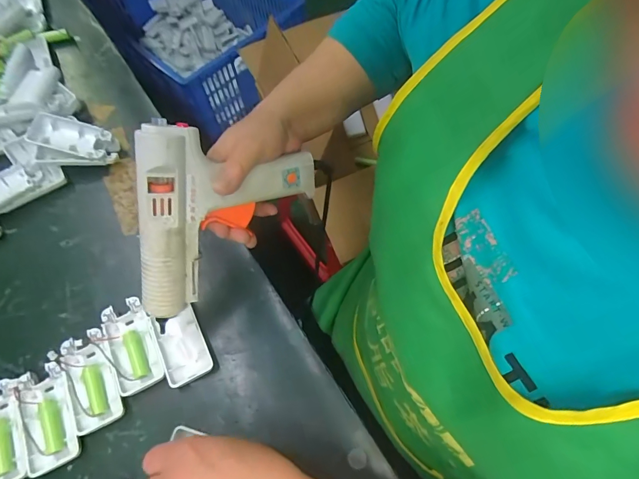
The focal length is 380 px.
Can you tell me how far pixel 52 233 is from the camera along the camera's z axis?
18.54 inches

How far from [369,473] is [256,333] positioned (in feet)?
0.560

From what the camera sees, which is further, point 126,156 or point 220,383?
point 126,156

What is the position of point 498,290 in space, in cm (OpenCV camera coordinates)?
(10.6, 3.0, 22.4)

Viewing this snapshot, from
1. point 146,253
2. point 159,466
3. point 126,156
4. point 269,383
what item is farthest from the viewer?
point 126,156

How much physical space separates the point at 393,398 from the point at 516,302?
0.637 ft

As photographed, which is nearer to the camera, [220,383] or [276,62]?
[220,383]

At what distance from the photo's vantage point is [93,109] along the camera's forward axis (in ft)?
1.846

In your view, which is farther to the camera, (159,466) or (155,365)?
(155,365)

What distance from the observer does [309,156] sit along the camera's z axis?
15.09 inches

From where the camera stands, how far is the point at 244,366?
1.278 feet

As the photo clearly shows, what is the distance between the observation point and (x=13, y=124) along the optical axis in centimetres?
51.1

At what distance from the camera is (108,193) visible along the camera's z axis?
49.8 centimetres

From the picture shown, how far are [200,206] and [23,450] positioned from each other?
28.0 cm

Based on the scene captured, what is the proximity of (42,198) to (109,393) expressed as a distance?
28.3cm

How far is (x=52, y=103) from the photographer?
20.22 inches

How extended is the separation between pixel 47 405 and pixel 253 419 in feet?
0.655

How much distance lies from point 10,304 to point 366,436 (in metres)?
0.417

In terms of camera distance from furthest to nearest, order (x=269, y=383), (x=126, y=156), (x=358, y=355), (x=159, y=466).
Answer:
(x=126, y=156), (x=358, y=355), (x=269, y=383), (x=159, y=466)

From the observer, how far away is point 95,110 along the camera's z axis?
56.3cm

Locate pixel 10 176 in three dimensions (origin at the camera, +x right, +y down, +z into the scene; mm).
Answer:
(-398, -81, 489)

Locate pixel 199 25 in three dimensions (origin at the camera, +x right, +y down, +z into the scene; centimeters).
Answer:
(-51.4, -91.6, 161.7)

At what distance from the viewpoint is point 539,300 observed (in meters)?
0.209
